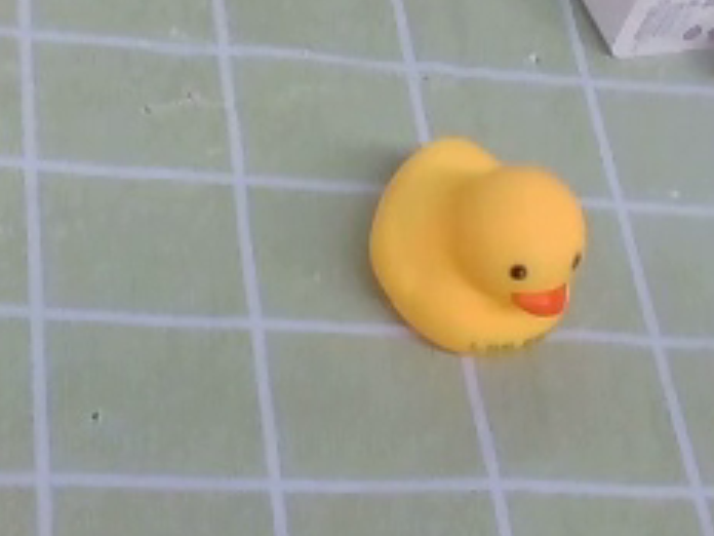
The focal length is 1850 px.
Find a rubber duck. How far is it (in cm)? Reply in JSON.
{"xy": [478, 241], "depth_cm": 39.7}
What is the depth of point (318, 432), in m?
0.396
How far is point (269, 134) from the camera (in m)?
0.446
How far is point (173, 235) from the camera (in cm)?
42.0
